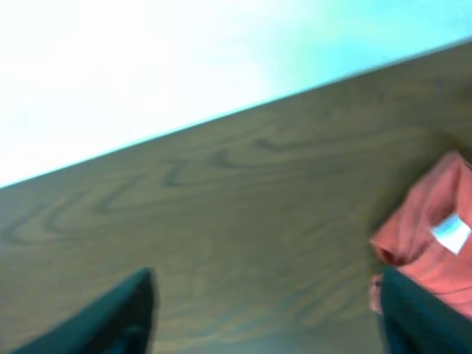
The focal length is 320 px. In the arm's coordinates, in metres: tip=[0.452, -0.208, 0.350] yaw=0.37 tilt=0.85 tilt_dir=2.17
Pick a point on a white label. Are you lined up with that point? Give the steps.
White label: at (451, 231)
Spot straight below the gripper: (332, 303)
Offset right in the picture ≈ 0.131 m
Offset up in the picture ≈ 0.068 m
Picture right, in the arm's axes = (cos(yaw), sin(yaw)) = (cos(0.37), sin(0.37)) = (0.932, 0.362)
Picture up, in the arm's axes = (-sin(yaw), cos(yaw)) = (-0.362, 0.932)
Move = offset right × picture right + offset up × picture up = 0.131 × (0.932, 0.362) + 0.068 × (-0.362, 0.932) = (0.097, 0.111) m
Target = tip + move = (0.452, -0.208) + (0.097, 0.111) = (0.549, -0.097) m
Distance to move = √(0.097² + 0.111²) = 0.147 m
Lined up (within 0.02 m)? 0.147 ≥ 0.02, so no
